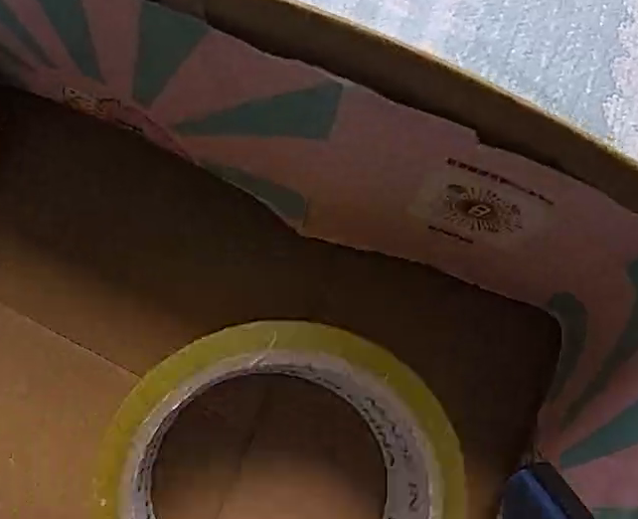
the spot at pixel (x=470, y=89) distance to camera = 4.3 inches
the spot at pixel (x=124, y=168) observed depth = 7.8 inches
depth to the spot at pixel (x=79, y=482) = 7.0 inches
sensor-to-spot at pixel (x=144, y=168) distance = 7.8 inches
the spot at pixel (x=52, y=496) depth estimate = 6.9 inches
straight-line distance the spot at pixel (x=199, y=479) to the spot at pixel (x=99, y=230) = 3.5 inches
